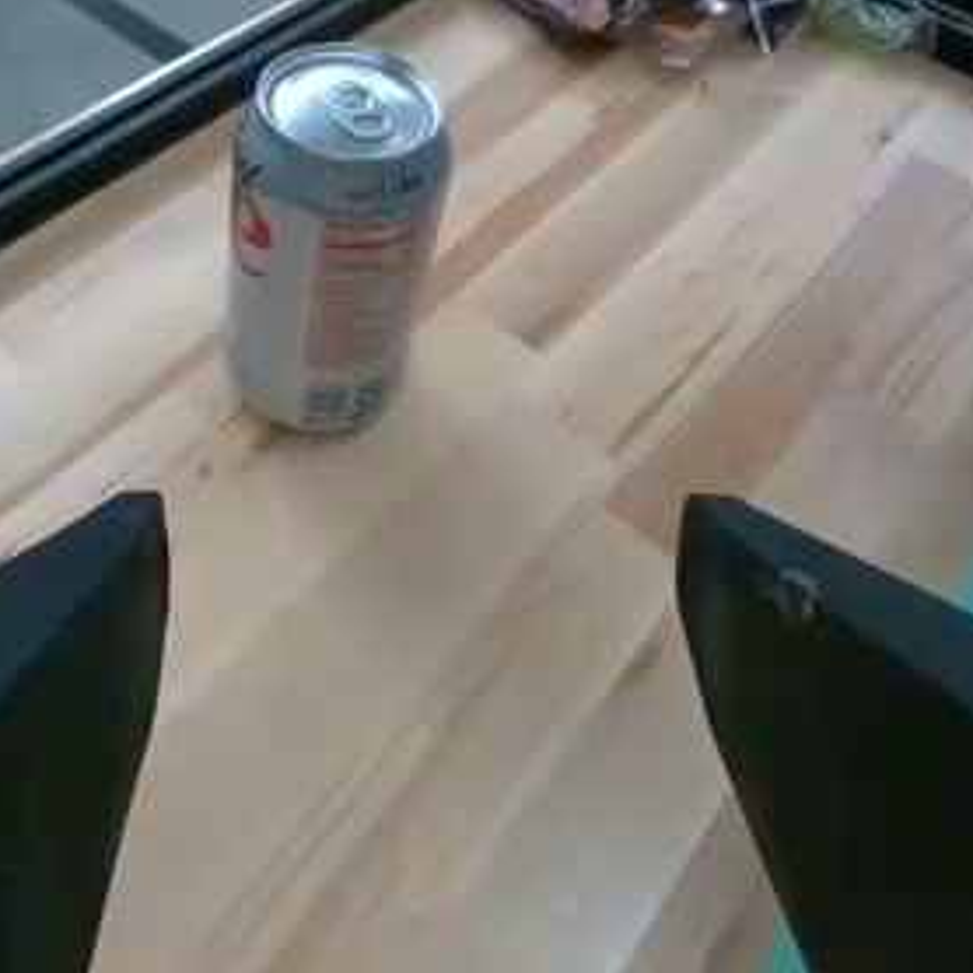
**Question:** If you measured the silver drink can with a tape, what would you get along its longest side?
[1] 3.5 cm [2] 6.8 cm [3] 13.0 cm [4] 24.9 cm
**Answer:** [3]

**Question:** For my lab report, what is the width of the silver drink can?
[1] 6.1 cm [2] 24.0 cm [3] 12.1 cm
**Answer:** [1]

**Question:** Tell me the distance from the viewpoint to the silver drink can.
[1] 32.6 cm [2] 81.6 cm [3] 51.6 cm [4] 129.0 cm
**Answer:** [1]

